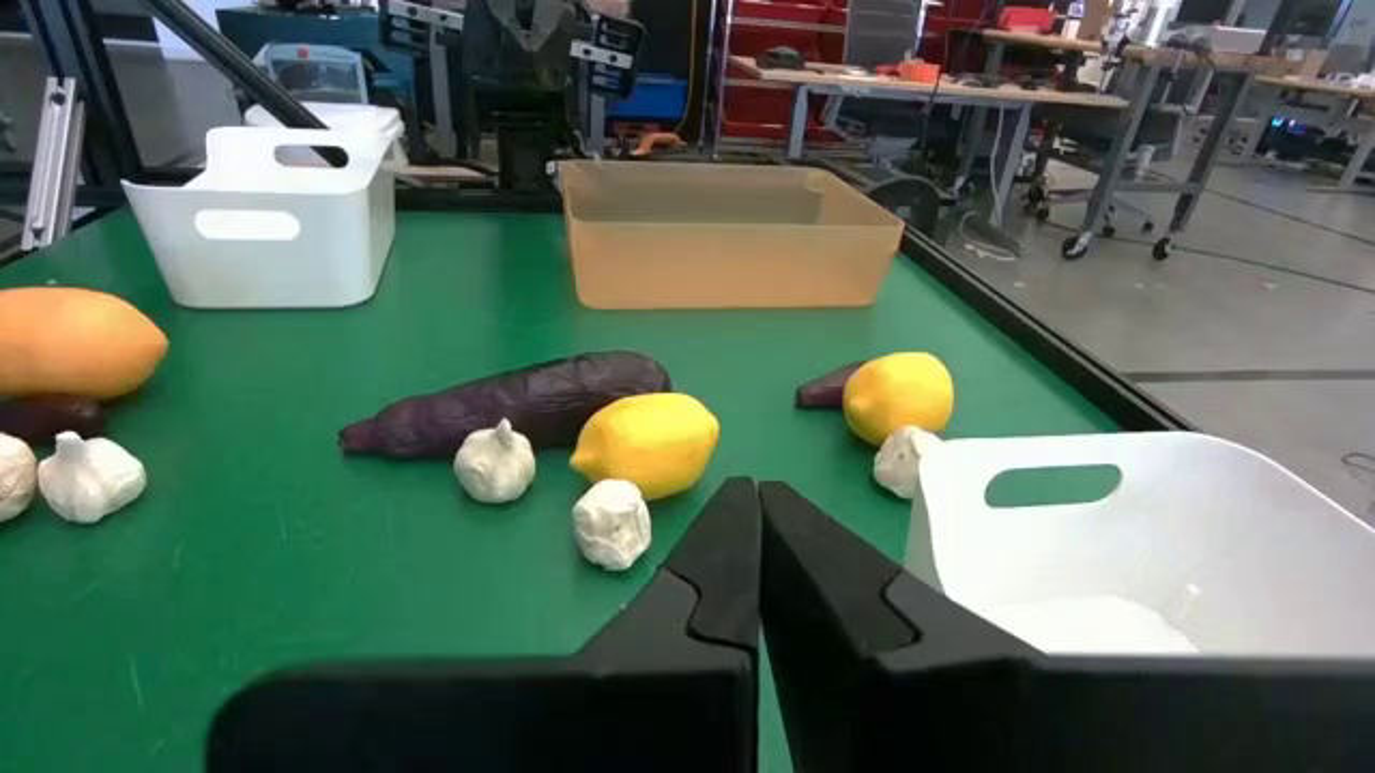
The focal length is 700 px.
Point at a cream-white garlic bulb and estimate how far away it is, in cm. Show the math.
Pixel: (609, 512)
Endpoints: (583, 555), (641, 497)
Span in pixels = sqrt((641 - 583)**2 + (555 - 497)**2) = 82 px
Real span ~ 3.2 cm
Distance = focal length * real span / span in pixels = 700 * 3.2 / 82 = 27.3 cm
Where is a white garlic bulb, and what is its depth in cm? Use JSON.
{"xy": [93, 475], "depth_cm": 28.2}
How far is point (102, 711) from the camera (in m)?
0.215
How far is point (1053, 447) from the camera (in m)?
0.245
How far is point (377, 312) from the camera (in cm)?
47.1
